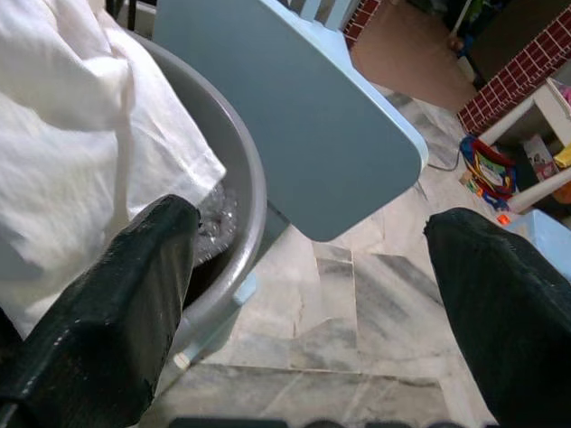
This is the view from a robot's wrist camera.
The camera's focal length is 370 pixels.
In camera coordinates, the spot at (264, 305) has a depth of 37.2 in.
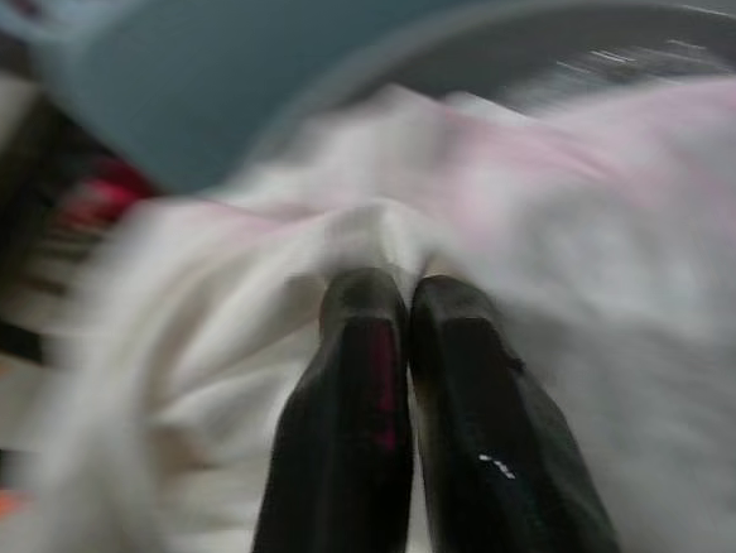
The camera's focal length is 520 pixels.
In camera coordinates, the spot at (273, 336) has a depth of 4.0 in.
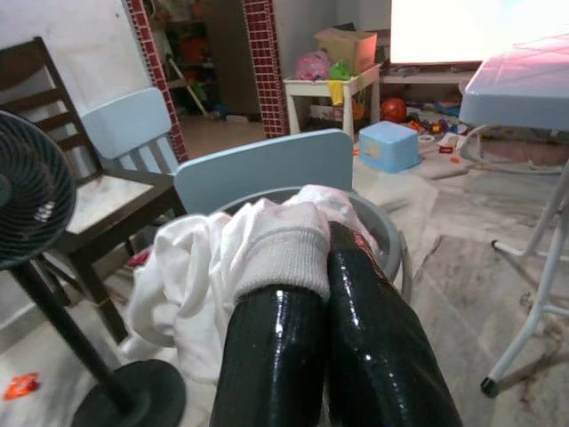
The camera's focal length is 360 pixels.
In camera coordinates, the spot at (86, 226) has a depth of 38.1 in.
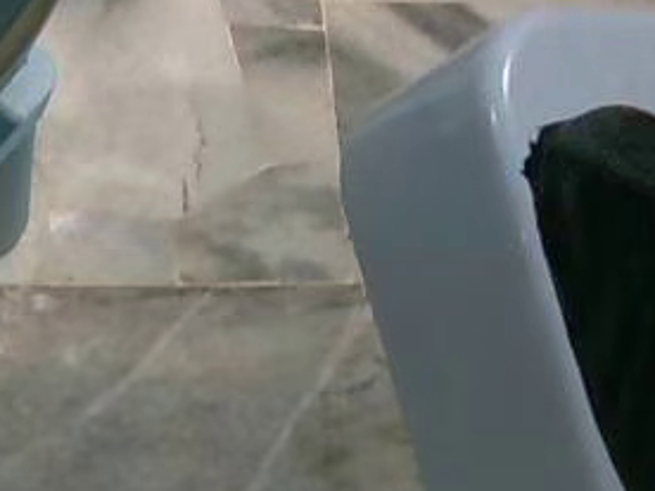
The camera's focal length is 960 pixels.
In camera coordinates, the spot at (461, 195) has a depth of 5.9 in.
